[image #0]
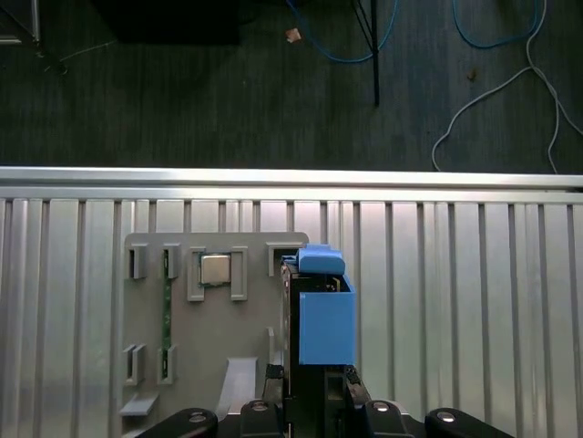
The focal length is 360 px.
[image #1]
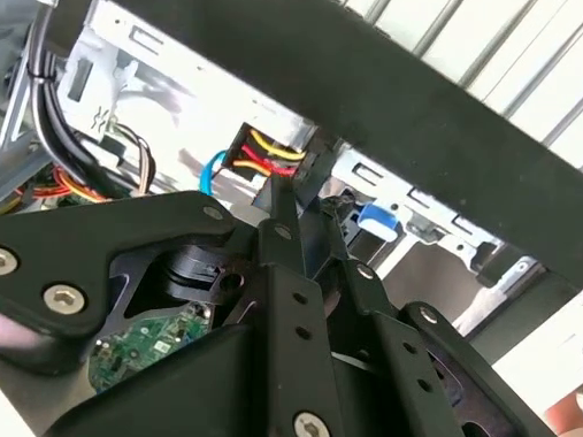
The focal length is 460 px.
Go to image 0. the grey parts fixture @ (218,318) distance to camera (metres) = 0.40
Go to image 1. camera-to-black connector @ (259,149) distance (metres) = 0.18
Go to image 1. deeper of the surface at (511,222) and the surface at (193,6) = surface at (511,222)
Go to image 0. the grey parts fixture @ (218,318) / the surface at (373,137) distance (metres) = 1.05
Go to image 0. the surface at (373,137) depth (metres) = 1.29
